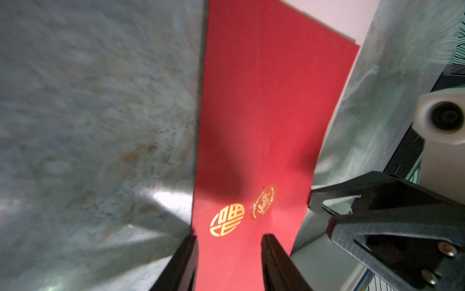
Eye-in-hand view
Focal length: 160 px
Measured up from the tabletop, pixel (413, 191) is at 0.06 m.
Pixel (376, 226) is 0.06 m above the tabletop.
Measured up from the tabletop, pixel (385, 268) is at 0.07 m.
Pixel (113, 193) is 0.00 m above the tabletop.
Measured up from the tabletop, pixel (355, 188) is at 0.03 m.
